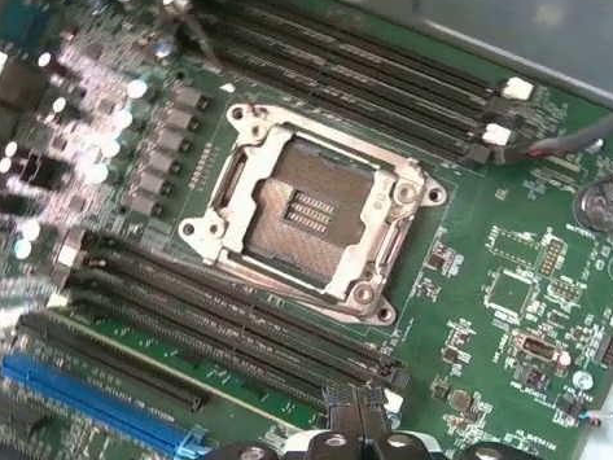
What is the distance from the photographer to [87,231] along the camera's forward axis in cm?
21.9

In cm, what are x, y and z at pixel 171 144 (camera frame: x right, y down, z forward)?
(-5.9, -3.7, 22.7)

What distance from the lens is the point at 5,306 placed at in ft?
0.790

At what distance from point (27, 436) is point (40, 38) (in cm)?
18.5

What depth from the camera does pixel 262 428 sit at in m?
0.225

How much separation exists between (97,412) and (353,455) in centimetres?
16.5

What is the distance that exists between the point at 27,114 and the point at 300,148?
5.11 inches

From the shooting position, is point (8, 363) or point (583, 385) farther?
point (8, 363)

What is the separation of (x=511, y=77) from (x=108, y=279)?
19.8 cm

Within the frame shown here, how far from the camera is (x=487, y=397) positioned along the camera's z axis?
0.700 ft

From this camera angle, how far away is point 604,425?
8.67 inches

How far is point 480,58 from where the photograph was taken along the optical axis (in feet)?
0.718

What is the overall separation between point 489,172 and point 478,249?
1.31 inches

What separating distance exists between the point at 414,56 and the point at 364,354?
0.424 ft

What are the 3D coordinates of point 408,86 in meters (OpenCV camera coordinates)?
(0.044, -0.062, 0.217)

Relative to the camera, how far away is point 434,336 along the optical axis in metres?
0.217

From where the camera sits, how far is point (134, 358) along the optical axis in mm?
223

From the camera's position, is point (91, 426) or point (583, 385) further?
point (91, 426)

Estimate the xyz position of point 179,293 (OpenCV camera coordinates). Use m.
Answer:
(-0.055, 0.028, 0.226)

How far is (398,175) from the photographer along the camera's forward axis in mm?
216
